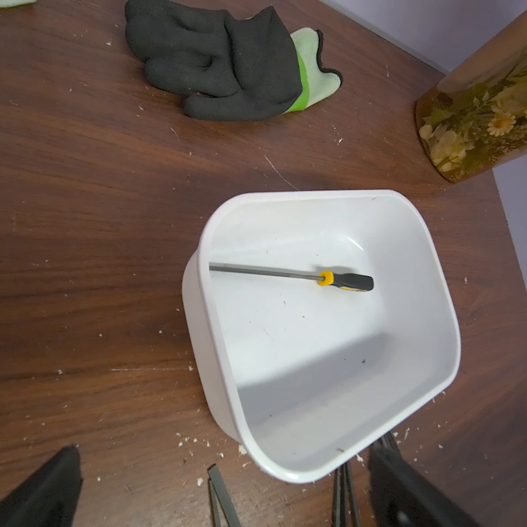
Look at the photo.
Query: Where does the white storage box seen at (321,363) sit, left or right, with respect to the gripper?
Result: right
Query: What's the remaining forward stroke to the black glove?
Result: ~25.4 centimetres
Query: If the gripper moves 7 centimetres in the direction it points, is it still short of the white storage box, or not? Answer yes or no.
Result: yes
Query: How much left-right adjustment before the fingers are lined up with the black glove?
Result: 0.2 centimetres left
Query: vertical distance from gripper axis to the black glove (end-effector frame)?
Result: 13.7 centimetres up
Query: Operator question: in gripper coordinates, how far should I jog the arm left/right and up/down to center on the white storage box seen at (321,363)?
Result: 9.1 centimetres right, then 9.1 centimetres down
